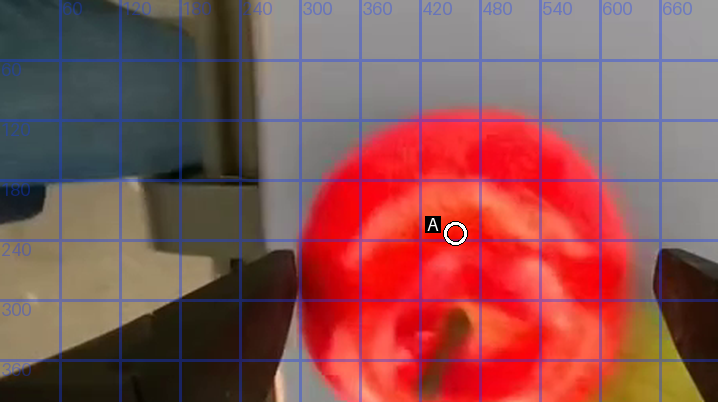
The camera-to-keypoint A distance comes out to 0.096 m.
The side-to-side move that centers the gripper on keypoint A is 0.005 m left.
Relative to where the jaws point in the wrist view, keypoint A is 0.013 m up.
